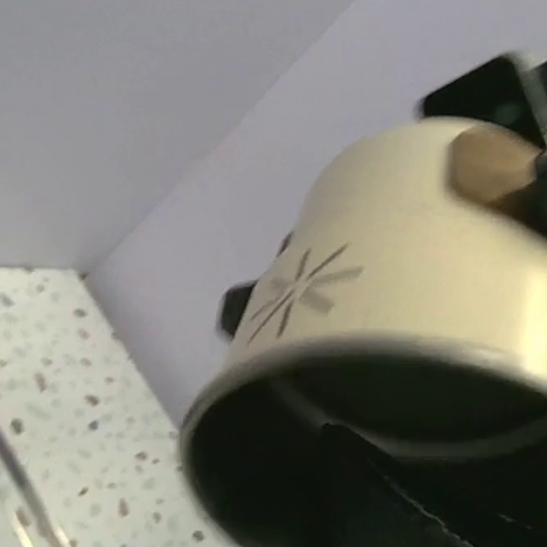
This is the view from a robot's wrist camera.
how far sideways is the beige metal cup at (416, 318) from the tool tip
1.5 inches to the right
Let me know the depth of the beige metal cup at (416, 318).
3.5 inches
